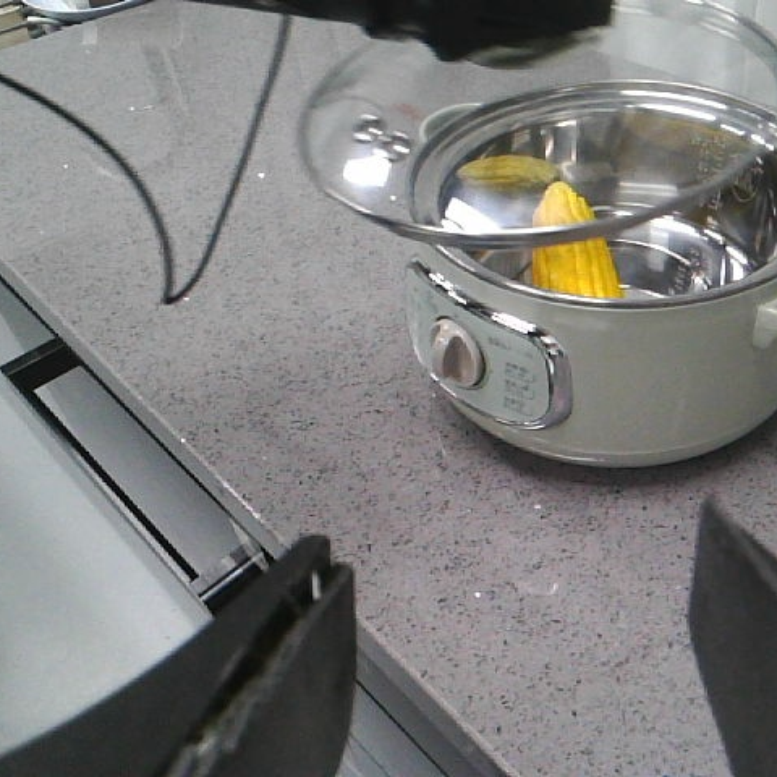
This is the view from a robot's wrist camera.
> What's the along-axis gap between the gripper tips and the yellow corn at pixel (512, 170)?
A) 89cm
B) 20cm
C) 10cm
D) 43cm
D) 43cm
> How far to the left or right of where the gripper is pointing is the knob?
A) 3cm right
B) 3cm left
B) 3cm left
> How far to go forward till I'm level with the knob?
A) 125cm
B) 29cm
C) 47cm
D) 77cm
B) 29cm
